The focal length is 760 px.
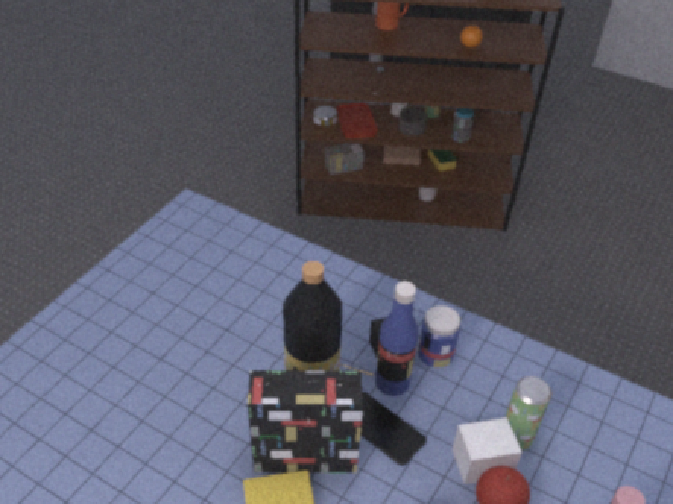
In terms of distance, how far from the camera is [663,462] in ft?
3.910

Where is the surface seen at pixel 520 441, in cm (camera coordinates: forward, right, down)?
(117.4, 28.6, 29.6)

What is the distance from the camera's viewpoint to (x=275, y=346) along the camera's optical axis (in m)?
1.337

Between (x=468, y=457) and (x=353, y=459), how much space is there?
0.564 feet

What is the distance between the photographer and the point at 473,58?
2441 millimetres

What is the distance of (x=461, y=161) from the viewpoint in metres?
2.906

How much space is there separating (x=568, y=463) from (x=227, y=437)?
54.3cm

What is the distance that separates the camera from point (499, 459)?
1.115 metres

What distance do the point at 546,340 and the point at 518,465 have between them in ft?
4.586

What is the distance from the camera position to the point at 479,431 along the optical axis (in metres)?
1.137

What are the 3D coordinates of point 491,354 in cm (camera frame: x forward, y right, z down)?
(134.0, 27.3, 18.3)

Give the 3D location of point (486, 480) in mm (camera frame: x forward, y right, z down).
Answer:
(1087, 218, 333)

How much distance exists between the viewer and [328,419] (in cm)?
105.5

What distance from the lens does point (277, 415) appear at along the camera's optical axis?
1045 millimetres

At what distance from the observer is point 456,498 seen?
1132 millimetres
